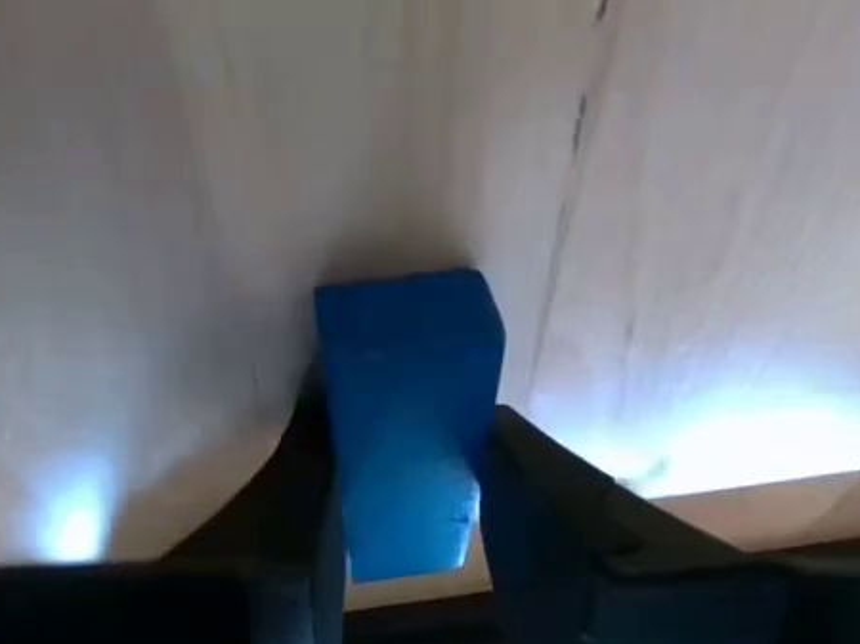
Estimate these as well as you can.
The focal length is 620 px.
[request] Any idea how wide the blue block near (408, 329) is?
A. 22 millimetres B. 11 millimetres C. 5 millimetres D. 47 millimetres
[reply] A
[request] How far away does the blue block near (408, 329) sit from the point where this was shot?
A. 79 millimetres B. 39 millimetres
[reply] A
